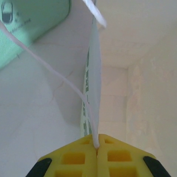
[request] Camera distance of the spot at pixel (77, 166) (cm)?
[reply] About 5.9 centimeters from the camera.
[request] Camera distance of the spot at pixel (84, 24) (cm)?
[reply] About 37.4 centimeters from the camera.
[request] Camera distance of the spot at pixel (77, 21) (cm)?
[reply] About 37.3 centimeters from the camera.
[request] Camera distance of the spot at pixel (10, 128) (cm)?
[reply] About 33.2 centimeters from the camera.
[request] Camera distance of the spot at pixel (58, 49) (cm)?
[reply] About 36.1 centimeters from the camera.
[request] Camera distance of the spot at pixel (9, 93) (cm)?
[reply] About 34.1 centimeters from the camera.
